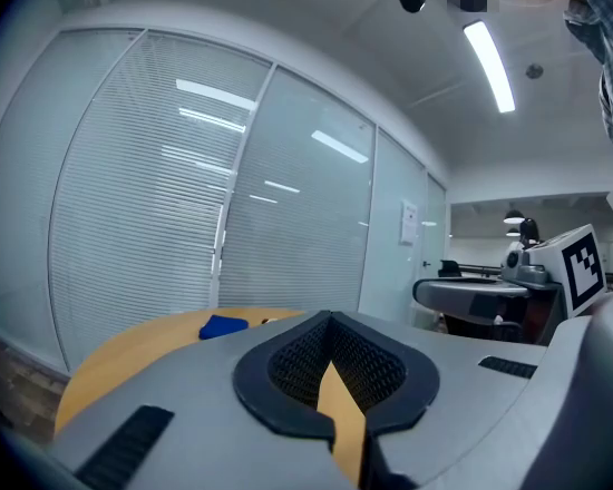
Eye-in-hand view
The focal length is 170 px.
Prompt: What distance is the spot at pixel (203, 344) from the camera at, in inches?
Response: 3.1in.

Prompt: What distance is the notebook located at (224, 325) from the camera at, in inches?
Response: 21.7in.

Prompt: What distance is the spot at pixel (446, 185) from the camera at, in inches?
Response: 85.6in.

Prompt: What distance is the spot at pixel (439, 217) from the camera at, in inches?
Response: 82.8in.

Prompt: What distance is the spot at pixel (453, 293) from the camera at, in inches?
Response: 4.6in.

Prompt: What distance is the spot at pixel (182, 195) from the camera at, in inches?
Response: 28.9in.

